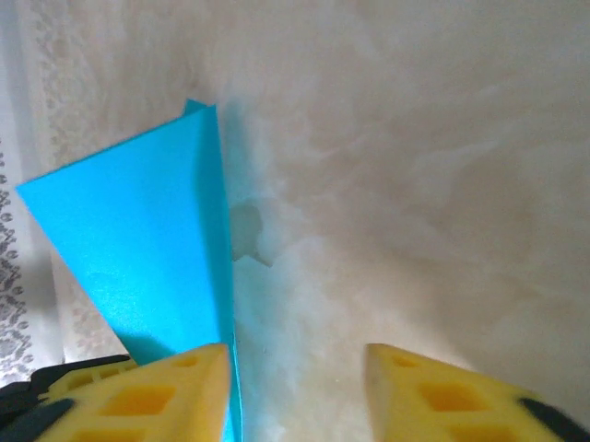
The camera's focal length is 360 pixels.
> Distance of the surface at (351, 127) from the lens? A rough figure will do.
about 11 cm
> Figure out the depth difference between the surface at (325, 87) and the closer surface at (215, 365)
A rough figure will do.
about 4 cm
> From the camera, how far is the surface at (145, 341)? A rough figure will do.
about 16 cm
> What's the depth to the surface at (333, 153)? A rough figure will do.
about 12 cm
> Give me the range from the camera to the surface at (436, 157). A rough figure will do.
about 9 cm
